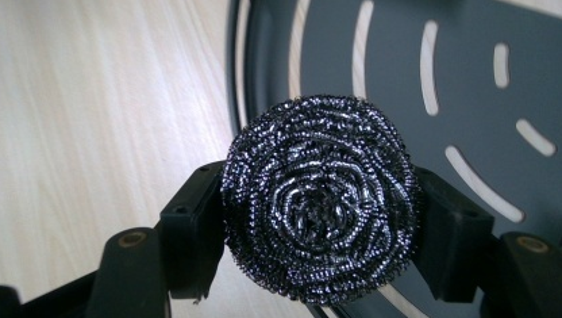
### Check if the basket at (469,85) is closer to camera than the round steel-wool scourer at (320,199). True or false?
False.

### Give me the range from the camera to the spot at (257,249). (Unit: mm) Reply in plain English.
The depth of the spot at (257,249) is 73 millimetres.

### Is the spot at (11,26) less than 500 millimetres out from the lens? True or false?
True.

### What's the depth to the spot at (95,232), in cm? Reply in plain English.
The spot at (95,232) sits 21.1 centimetres from the camera.

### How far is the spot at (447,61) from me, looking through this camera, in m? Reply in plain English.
The distance between the lens and the spot at (447,61) is 0.174 metres.

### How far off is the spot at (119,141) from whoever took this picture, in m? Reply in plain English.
Looking through the camera, the spot at (119,141) is about 0.209 metres away.

